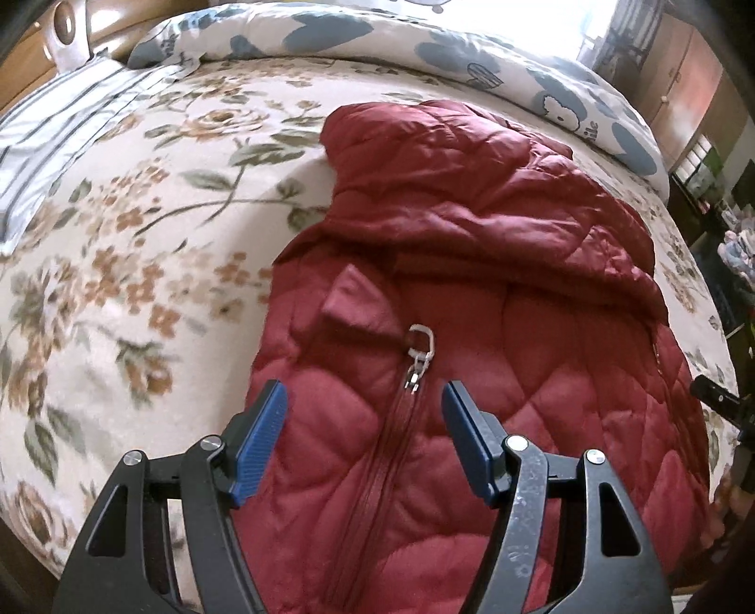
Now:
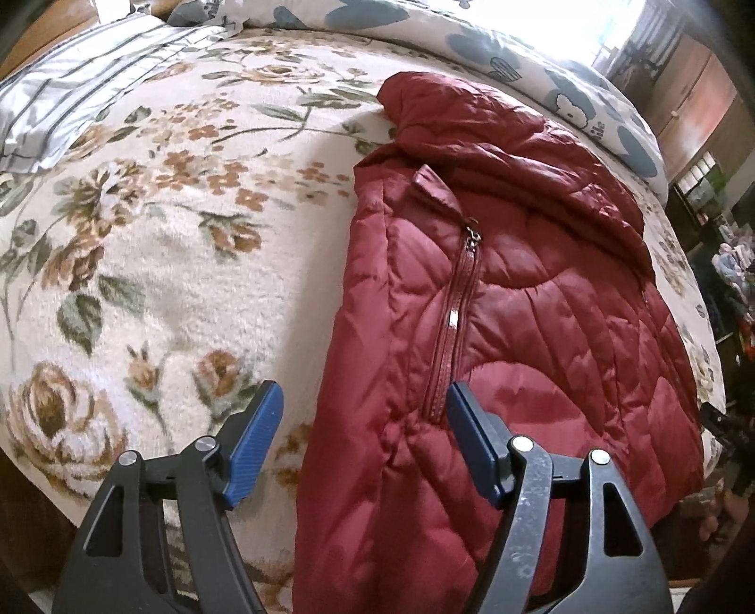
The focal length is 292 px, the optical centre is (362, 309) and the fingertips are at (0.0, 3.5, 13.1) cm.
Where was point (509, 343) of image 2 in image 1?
[446, 516]
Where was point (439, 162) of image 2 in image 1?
[377, 244]
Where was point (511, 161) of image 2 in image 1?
[480, 230]
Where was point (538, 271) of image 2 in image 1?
[509, 399]
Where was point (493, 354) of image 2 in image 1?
[422, 533]
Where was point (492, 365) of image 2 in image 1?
[419, 544]
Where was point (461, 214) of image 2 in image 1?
[400, 335]
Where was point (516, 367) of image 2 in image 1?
[455, 542]
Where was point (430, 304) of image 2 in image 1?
[337, 489]
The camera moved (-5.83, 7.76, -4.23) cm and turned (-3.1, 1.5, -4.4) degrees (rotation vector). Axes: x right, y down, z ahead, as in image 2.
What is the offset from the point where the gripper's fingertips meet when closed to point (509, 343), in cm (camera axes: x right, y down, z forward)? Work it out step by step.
Match in image 1: (446, 516)
Lens distortion: too large to triangulate
Depth by eye ≈ 16.1 cm
Right of the camera ≈ 9.0 cm
Down from the camera ≈ 2.1 cm
From the fingertips = (right, down, depth) - fingertips = (9.0, 2.1, 16.1) - (0.0, 3.5, 13.1) = (9.0, -1.4, 3.0) cm
Is that point where the fingertips would close? no
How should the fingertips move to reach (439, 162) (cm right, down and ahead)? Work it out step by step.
Match in image 1: (377, 244)
Lens distortion: too large to triangulate
Depth by eye ≈ 22.0 cm
Right of the camera ≈ 6.5 cm
Down from the camera ≈ -12.5 cm
From the fingertips = (right, down, depth) - fingertips = (6.5, -12.5, 22.0) - (0.0, 3.5, 13.1) = (6.5, -16.0, 8.9) cm
Is that point where the fingertips would close? no
